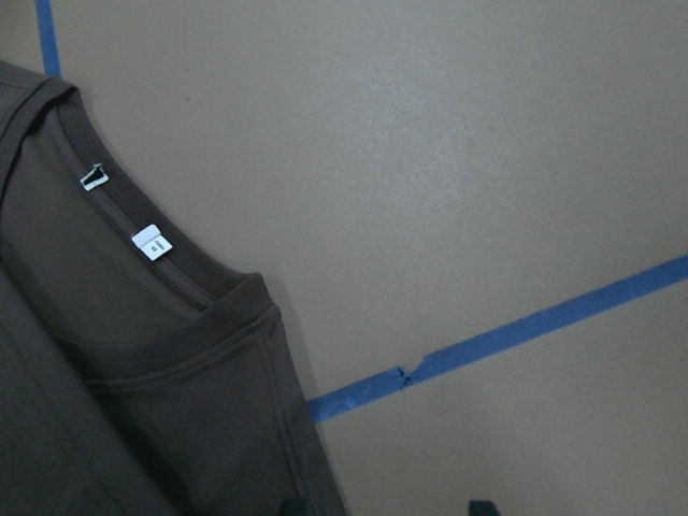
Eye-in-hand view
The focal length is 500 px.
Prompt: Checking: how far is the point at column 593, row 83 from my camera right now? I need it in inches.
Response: That's 10.2 in.

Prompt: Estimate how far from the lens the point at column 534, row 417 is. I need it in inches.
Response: Maybe 8.0 in.

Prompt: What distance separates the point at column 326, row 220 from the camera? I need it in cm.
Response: The camera is 24.8 cm from the point at column 326, row 220.

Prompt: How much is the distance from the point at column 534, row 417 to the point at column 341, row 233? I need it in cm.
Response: approx 11.8 cm

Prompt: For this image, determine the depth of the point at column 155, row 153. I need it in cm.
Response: 27.4 cm or so.

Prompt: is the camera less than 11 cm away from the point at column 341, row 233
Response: no

